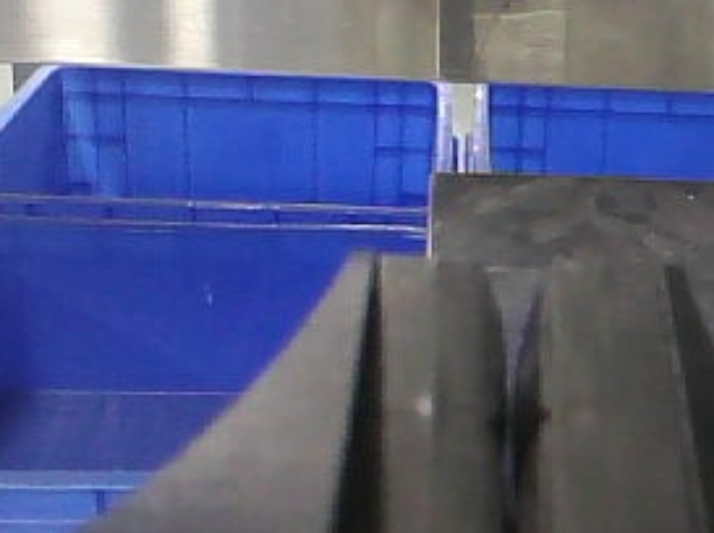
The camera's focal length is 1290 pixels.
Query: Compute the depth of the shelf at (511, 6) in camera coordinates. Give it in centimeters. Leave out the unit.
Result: 55.5
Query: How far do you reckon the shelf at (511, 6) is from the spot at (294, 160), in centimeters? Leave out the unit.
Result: 80.6
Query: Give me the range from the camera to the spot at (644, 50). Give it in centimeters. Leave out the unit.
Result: 56.1
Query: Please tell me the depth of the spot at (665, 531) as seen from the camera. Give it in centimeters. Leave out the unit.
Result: 8.3
